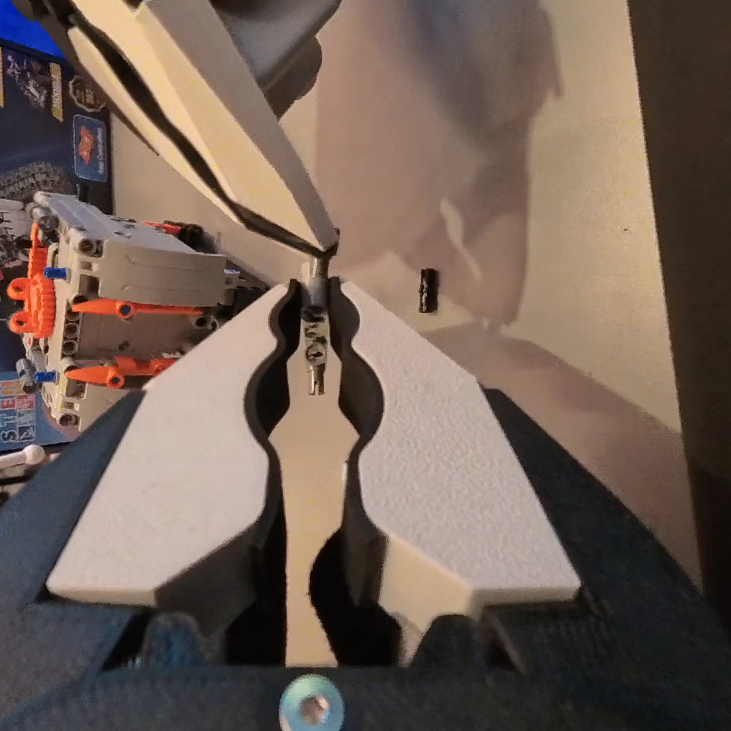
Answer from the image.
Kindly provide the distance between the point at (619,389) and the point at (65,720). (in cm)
14.6cm.
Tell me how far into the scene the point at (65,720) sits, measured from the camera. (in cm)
4.8cm.
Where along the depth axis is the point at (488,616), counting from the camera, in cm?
6.4cm.
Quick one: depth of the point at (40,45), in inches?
17.4in.
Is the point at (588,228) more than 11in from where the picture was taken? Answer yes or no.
No.
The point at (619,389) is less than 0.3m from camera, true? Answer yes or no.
Yes.
